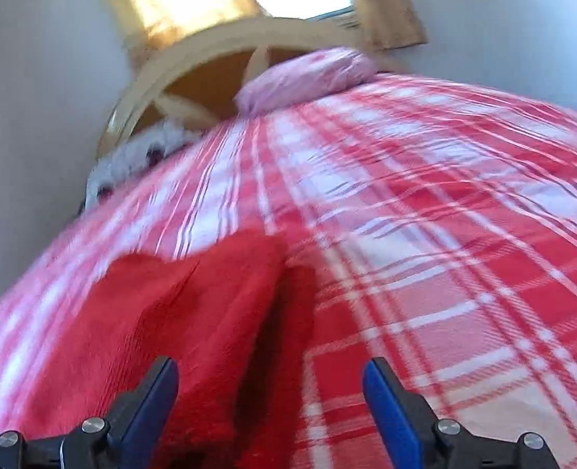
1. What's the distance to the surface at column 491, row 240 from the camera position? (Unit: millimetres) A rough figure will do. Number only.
196
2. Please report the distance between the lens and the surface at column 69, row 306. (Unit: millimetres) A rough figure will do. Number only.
379
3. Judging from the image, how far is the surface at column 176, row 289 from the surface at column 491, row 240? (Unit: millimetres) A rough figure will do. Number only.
217
